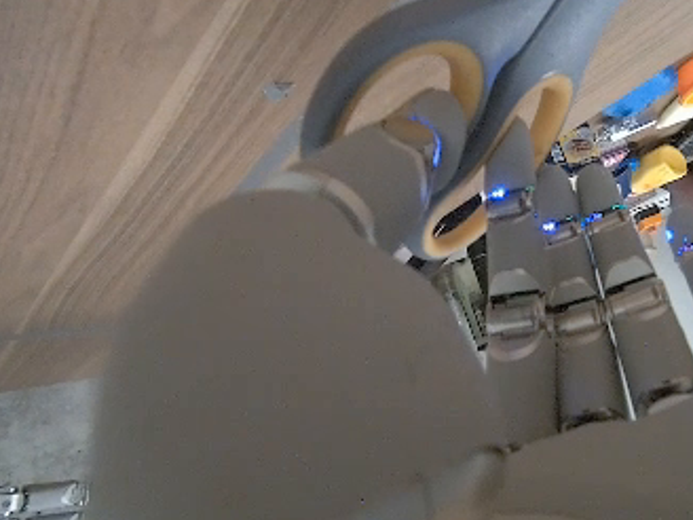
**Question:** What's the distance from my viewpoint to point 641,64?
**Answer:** 36.5 centimeters

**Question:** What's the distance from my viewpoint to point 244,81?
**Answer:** 29.6 centimeters

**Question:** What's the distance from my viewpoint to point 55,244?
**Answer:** 41.4 centimeters

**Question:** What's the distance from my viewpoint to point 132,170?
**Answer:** 35.0 centimeters

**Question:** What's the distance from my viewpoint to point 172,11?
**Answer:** 24.8 centimeters

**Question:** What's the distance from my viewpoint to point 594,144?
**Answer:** 60.1 centimeters

